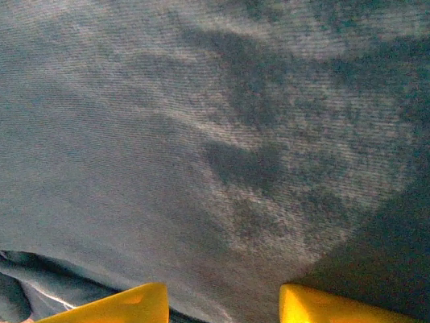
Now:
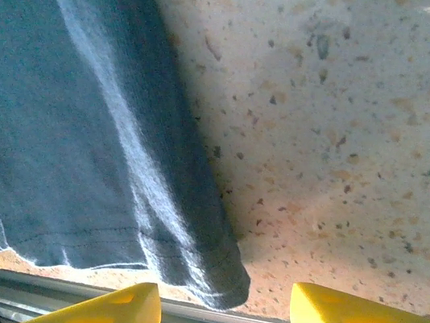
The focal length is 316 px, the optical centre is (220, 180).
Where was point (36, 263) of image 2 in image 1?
out of view
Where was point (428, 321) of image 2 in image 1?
on the gripper
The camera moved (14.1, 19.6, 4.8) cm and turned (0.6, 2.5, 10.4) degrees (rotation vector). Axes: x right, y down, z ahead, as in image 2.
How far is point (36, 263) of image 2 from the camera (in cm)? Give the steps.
Same point in image 1: out of view, so can't triangulate
Depth by eye ≈ 16.3 cm
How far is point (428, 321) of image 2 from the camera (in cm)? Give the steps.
Same point in image 1: it moves with the camera, so can't triangulate
Depth by eye ≈ 6.5 cm
